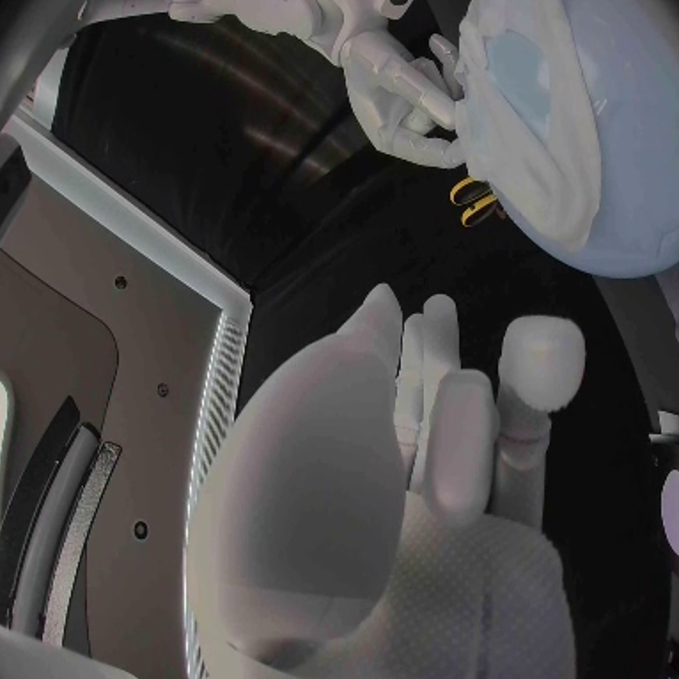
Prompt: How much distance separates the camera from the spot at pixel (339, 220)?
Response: 1.17m

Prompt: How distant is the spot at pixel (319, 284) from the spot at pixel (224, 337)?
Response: 0.80m

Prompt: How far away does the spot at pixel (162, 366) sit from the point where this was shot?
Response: 1.15m

